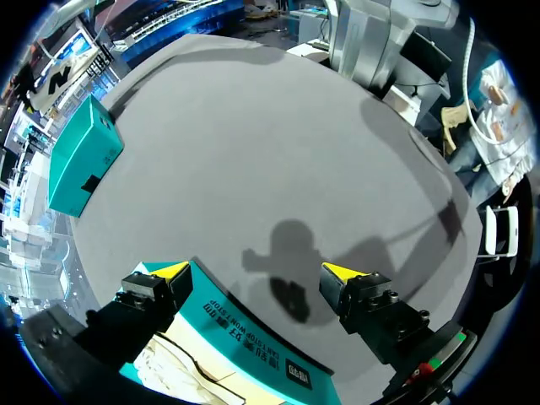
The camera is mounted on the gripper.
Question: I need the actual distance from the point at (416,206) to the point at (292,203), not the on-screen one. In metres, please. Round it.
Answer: 0.29m

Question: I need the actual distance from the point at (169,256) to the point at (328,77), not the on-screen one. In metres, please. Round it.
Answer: 0.60m

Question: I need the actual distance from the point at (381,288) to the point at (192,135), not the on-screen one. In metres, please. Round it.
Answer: 0.43m

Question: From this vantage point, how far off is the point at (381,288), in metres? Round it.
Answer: 0.06m

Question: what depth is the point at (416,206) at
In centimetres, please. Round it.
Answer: 29cm

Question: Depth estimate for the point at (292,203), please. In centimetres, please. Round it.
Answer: 31cm

